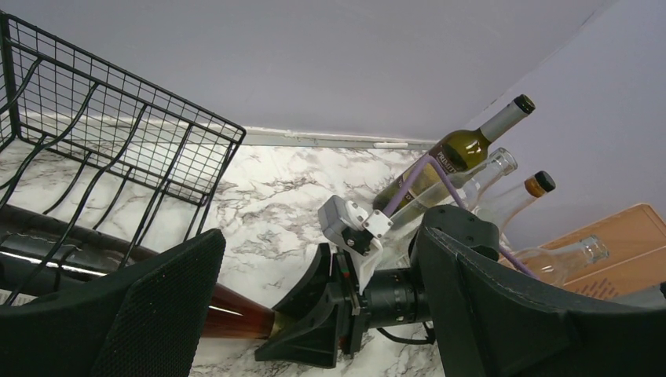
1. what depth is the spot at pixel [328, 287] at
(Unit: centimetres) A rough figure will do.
Roughly 30 cm.
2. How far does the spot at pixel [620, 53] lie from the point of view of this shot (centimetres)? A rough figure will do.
Roughly 70 cm.
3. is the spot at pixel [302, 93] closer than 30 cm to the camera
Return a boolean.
False
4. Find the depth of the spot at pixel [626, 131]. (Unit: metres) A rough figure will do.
Roughly 0.70 m.
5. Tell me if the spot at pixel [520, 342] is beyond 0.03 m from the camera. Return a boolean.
True
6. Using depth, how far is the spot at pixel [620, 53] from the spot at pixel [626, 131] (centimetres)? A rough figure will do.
Roughly 16 cm.
